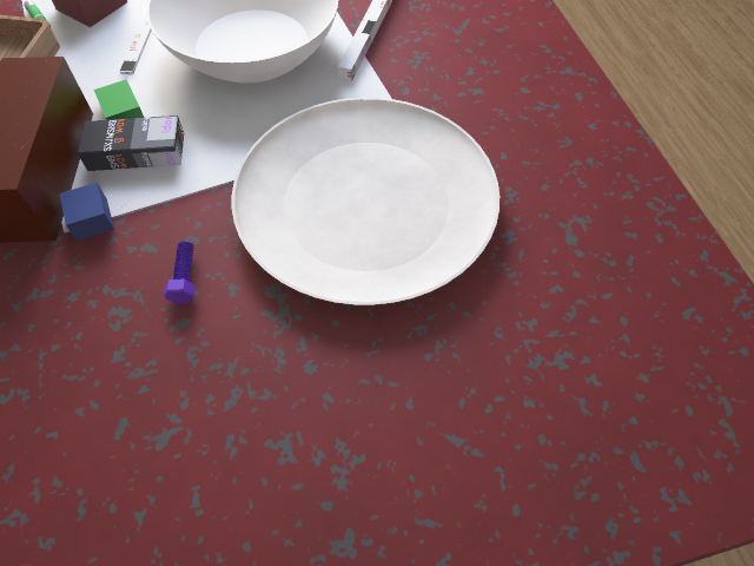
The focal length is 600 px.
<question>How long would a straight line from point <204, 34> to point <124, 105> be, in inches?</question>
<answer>5 inches</answer>
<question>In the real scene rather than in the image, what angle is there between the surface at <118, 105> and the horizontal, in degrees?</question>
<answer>0°</answer>
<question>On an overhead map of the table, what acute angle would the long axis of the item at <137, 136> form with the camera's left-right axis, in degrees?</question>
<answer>6°</answer>
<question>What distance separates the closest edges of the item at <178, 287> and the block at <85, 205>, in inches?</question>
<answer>2 inches</answer>
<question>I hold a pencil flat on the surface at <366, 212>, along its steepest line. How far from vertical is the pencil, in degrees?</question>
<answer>90°</answer>
